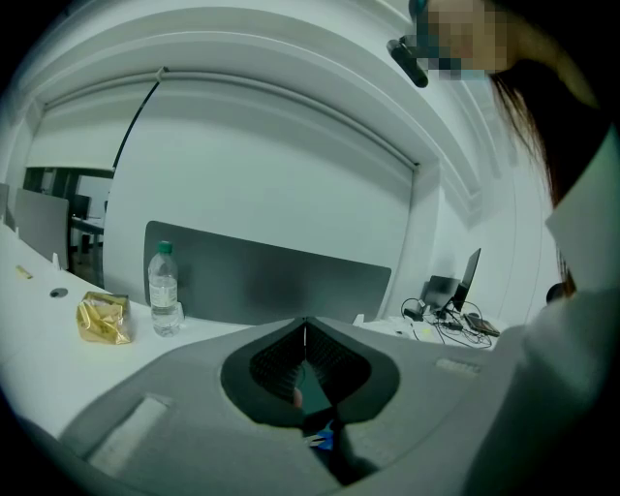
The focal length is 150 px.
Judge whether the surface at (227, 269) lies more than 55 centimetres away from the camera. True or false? False.
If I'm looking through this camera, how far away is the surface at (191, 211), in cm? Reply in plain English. Its depth is about 50.8 centimetres.
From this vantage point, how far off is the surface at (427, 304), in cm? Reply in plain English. It's roughly 75.2 centimetres from the lens.
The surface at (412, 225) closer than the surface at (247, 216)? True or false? False.
